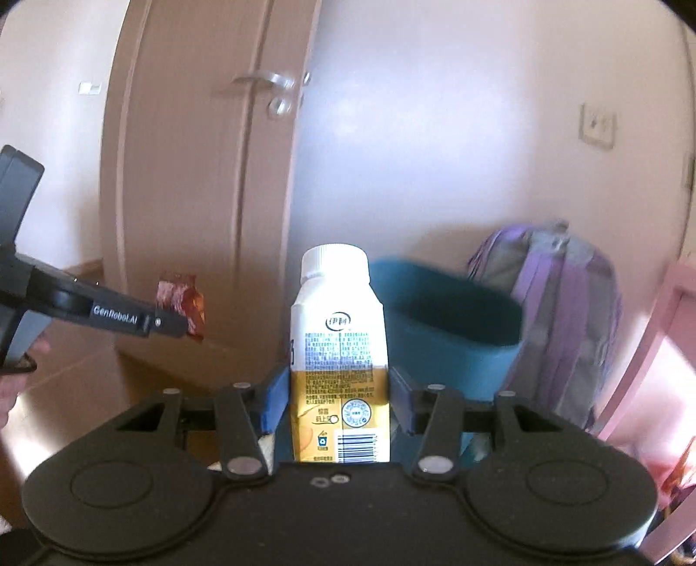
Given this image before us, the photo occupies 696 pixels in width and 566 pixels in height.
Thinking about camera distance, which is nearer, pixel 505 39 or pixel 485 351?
pixel 485 351

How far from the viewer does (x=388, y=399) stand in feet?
0.398

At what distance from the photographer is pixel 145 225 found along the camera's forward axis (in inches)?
35.44

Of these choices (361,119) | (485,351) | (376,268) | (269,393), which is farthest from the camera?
(361,119)

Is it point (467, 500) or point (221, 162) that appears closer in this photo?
point (467, 500)

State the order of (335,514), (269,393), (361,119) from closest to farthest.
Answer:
1. (335,514)
2. (269,393)
3. (361,119)

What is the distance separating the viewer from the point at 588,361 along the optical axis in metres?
0.446

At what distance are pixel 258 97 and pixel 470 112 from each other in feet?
1.636

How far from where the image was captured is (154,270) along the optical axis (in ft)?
3.142

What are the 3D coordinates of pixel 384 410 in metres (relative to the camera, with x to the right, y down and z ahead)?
(0.017, 0.046, 0.121)

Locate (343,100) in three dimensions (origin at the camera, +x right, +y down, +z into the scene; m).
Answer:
(0.003, -0.486, 0.706)

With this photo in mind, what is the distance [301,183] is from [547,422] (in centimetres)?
85.4

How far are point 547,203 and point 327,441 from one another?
2.221 feet

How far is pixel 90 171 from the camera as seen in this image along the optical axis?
1.631 m

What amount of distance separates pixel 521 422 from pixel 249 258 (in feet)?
2.730

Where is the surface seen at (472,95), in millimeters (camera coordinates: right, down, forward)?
(283, -434, 567)

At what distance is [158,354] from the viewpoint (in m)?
1.108

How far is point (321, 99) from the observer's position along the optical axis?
729mm

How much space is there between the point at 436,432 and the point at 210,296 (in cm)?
95.9

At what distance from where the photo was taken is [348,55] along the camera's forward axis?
0.654 metres

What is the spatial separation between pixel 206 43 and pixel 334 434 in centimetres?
98.2

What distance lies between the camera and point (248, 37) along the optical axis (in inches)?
24.01

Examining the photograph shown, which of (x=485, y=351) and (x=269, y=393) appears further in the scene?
(x=485, y=351)
